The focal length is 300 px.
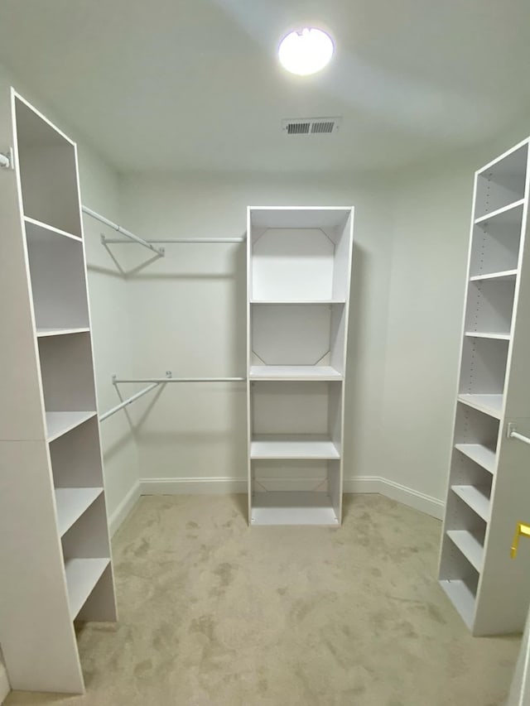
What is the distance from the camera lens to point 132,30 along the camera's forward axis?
106 cm

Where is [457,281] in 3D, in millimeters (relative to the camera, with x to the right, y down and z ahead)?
(1271, -470, 2000)

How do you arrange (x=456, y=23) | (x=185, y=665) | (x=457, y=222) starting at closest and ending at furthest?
1. (x=456, y=23)
2. (x=185, y=665)
3. (x=457, y=222)

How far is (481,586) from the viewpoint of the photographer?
1385 millimetres

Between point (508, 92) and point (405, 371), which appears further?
point (405, 371)

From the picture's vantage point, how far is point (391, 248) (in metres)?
2.24

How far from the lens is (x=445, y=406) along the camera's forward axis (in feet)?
6.96

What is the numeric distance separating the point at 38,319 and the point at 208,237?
1249 mm

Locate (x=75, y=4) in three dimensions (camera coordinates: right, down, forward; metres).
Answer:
(-0.60, -1.11, 0.97)

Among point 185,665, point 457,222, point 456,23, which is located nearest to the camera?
point 456,23

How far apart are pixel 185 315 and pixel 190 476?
1.33 metres

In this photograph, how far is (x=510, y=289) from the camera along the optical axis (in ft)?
4.93

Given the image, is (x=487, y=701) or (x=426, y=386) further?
(x=426, y=386)

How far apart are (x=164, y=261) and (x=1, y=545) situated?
180 cm

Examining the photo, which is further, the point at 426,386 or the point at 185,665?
the point at 426,386

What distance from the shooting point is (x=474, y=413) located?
5.19 feet

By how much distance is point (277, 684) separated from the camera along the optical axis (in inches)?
49.0

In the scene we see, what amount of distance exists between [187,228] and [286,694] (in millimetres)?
2575

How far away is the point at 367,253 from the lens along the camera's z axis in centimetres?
226

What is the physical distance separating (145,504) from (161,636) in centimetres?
109

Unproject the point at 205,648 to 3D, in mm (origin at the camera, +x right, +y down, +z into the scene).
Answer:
(-269, 1342, 1375)

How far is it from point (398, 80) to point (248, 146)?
84 centimetres

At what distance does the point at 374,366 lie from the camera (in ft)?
7.74
